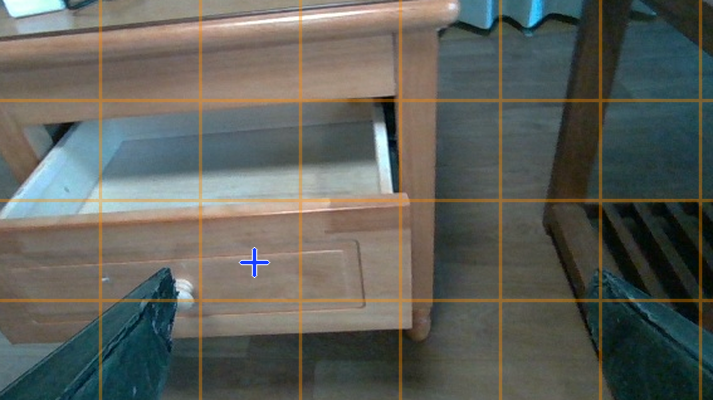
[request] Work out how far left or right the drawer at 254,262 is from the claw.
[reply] For the drawer at 254,262: 6.8 centimetres to the left.
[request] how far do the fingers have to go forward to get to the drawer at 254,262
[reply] 22.2 centimetres in the pointing direction.
